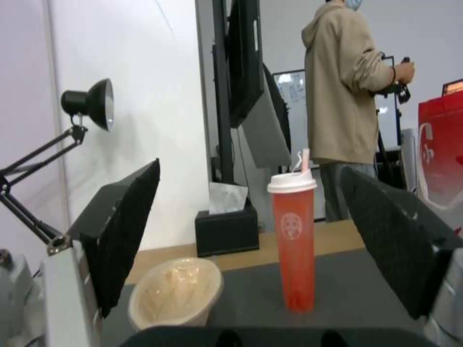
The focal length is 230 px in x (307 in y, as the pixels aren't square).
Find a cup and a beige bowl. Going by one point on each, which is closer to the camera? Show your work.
Cup: pixel (292, 189), depth ~ 39.9 cm
Beige bowl: pixel (177, 293), depth ~ 46.2 cm
Comparison: 39.9 < 46.2
Closer to the camera: cup
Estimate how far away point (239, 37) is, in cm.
92.3
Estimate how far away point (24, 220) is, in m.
0.664
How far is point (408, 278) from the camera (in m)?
0.085
